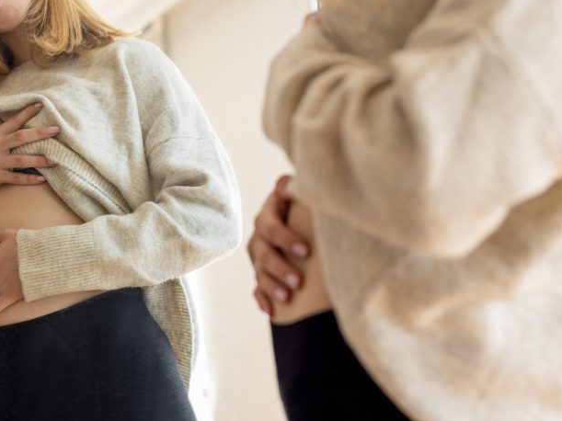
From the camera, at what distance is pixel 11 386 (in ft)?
3.13

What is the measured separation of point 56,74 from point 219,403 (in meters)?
0.48

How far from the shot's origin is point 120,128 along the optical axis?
3.16 feet

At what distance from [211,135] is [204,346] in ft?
0.91

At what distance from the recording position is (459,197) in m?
0.39

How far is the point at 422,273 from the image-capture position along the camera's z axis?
460 mm

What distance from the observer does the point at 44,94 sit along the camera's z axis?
98 centimetres

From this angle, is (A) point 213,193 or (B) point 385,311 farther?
(A) point 213,193

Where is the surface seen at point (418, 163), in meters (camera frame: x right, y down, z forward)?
(0.07, -0.02, 0.39)

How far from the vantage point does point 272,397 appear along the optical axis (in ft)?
3.42

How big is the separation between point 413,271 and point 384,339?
0.05 metres

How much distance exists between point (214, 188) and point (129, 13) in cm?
27

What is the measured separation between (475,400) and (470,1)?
0.25 meters

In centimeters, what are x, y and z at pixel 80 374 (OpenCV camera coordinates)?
(-24, 20, 94)

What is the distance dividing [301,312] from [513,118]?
225 millimetres

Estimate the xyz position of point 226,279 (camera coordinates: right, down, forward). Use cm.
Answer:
(-7, 9, 100)

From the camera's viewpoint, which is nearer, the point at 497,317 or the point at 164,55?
the point at 497,317

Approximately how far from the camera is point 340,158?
1.44 ft

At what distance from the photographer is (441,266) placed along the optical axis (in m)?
0.46

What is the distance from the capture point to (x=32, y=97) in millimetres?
975

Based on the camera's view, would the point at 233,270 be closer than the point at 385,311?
No
